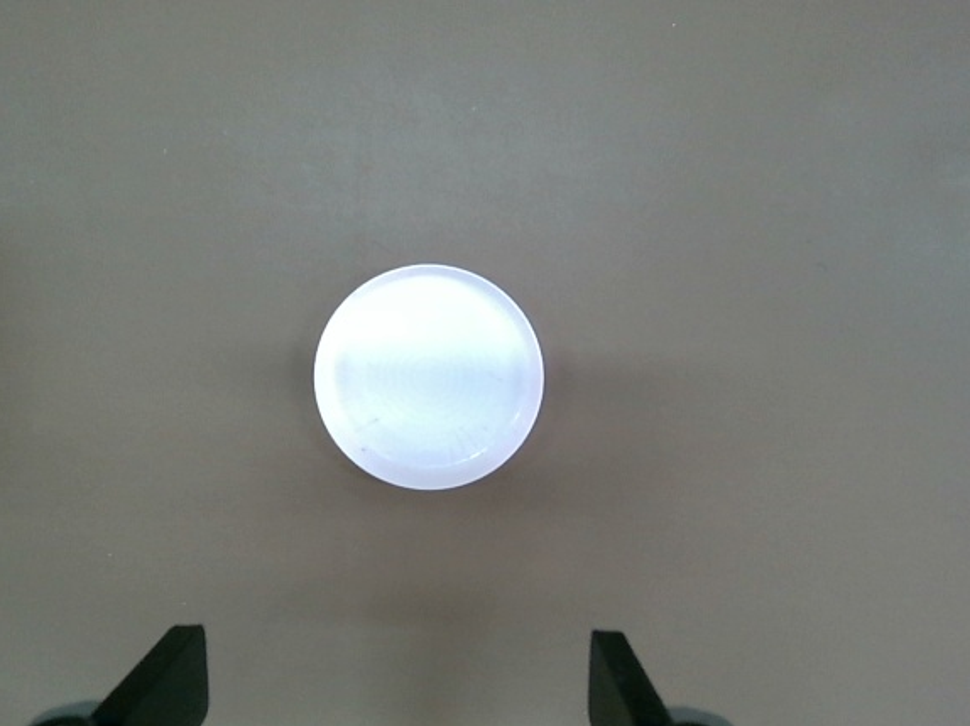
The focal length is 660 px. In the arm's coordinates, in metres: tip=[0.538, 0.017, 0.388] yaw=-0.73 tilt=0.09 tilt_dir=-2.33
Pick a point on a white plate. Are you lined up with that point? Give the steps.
White plate: pixel (430, 377)
Spot straight below the gripper: (430, 384)
Offset right in the picture: about 0.000 m
Offset up in the picture: about 0.006 m
Picture right, in the arm's axes = (cos(yaw), sin(yaw)) = (cos(-0.73), sin(-0.73)) = (0.745, -0.667)
Picture up, in the arm's axes = (-sin(yaw), cos(yaw)) = (0.667, 0.745)
Move = offset right * picture right + offset up * picture up = 0.000 * (0.745, -0.667) + 0.006 * (0.667, 0.745) = (0.004, 0.004) m
Goal = tip + move = (0.538, 0.017) + (0.004, 0.004) = (0.542, 0.021) m
Length of the move = sqrt(0.004^2 + 0.004^2) = 0.006 m
Lined up (within 0.02 m)? 0.006 < 0.02, so yes
